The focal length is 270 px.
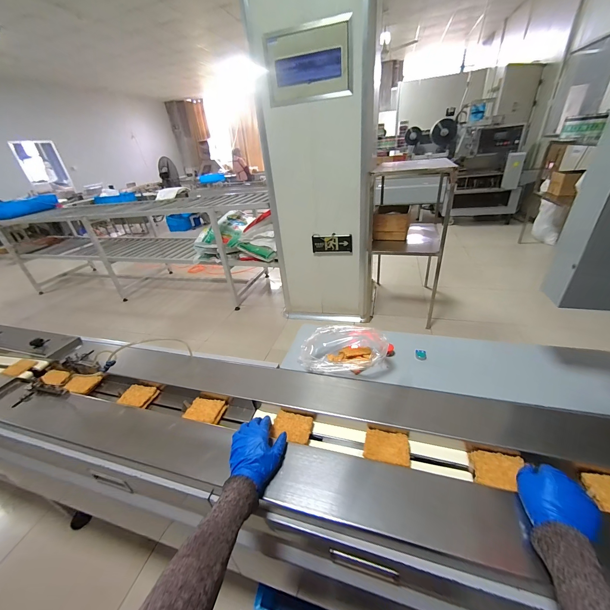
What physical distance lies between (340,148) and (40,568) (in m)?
2.618

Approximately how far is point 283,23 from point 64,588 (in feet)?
9.740

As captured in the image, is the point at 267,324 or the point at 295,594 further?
the point at 267,324

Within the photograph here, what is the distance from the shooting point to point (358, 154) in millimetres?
1738

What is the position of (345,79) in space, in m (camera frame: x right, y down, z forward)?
(0.238, -1.312, 1.550)

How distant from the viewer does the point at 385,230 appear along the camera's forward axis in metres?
2.162

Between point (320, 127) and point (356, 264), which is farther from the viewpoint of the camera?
point (356, 264)

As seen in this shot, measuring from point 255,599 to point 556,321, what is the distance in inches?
81.81

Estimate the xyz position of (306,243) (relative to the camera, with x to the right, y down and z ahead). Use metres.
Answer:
(0.013, -0.490, 2.141)

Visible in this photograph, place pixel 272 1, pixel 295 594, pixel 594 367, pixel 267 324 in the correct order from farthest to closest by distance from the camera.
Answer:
pixel 267 324 → pixel 272 1 → pixel 295 594 → pixel 594 367

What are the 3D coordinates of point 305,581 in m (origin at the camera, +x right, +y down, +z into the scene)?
(0.001, 0.919, 0.886)

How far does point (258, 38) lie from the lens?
1.558 metres

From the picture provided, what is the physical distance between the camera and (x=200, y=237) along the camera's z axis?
7.904ft

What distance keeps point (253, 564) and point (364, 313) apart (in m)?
1.766

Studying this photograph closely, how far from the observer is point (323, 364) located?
761 mm

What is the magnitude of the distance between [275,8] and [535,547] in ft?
7.643

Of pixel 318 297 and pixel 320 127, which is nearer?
pixel 320 127

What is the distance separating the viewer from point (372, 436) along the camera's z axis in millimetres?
597

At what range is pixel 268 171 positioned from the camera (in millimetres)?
1917

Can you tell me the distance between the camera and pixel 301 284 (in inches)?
92.63

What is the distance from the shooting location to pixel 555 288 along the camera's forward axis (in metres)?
0.616

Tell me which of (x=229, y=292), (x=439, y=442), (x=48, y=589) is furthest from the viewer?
(x=229, y=292)

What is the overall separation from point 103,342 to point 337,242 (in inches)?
61.52
